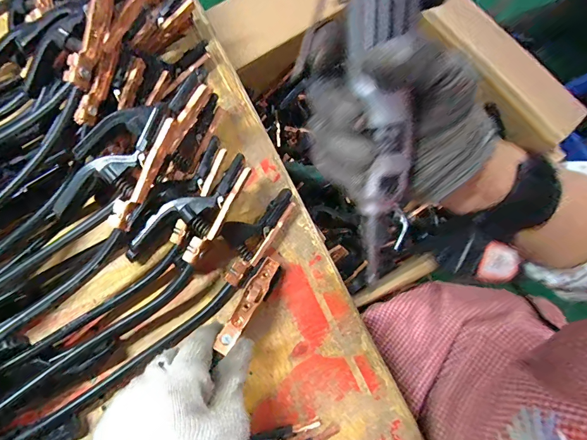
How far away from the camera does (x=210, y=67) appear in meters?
0.378

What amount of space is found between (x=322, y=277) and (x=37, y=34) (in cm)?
31.5

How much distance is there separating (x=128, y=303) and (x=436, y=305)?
1.100 ft

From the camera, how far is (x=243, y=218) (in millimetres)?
334

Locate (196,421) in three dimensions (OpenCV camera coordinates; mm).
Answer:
(-57, 116, 198)

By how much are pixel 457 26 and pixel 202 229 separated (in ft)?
1.599

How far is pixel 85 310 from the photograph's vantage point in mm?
304

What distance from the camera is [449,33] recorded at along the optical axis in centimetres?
53.5

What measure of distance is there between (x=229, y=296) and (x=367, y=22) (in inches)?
9.43

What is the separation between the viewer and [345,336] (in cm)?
32.0

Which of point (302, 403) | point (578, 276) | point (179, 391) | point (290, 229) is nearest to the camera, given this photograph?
point (179, 391)

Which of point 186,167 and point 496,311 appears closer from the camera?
point 186,167

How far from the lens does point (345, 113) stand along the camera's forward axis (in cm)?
19.7

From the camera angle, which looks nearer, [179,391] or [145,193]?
[179,391]

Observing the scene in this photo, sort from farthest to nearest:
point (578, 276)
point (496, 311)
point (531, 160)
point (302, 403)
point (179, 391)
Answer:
1. point (496, 311)
2. point (302, 403)
3. point (578, 276)
4. point (531, 160)
5. point (179, 391)

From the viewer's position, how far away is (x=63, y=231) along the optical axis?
0.310 m

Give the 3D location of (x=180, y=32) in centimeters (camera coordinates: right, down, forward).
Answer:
(-12.4, -20.2, 37.5)

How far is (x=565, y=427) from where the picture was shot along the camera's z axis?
0.713ft

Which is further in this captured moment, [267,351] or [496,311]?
[496,311]

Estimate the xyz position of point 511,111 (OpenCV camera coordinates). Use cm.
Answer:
(30.0, -15.1, 52.9)

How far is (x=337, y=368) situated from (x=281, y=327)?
5.9 cm

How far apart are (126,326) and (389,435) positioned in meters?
0.244

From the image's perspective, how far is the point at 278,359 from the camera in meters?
0.310
